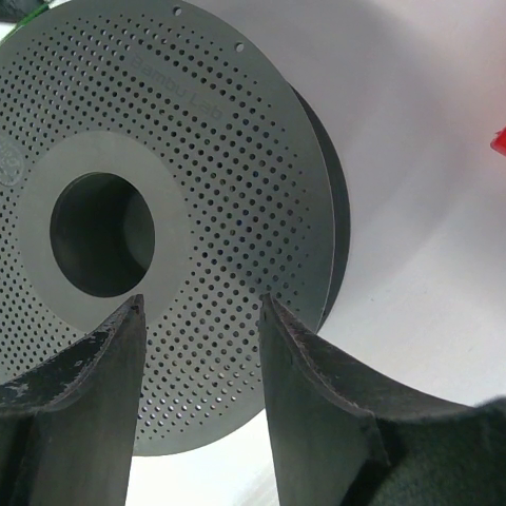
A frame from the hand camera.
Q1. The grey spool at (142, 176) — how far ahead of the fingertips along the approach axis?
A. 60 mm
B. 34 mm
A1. A. 60 mm

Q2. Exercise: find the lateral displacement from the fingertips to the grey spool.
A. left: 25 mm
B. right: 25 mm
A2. A. left: 25 mm

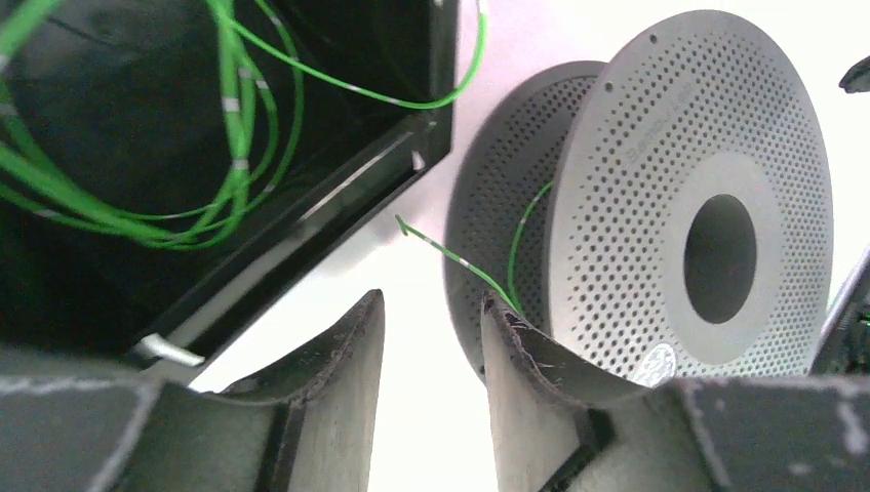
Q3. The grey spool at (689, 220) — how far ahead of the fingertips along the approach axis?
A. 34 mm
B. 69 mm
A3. A. 34 mm

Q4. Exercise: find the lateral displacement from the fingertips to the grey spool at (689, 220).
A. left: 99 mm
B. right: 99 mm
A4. B. right: 99 mm

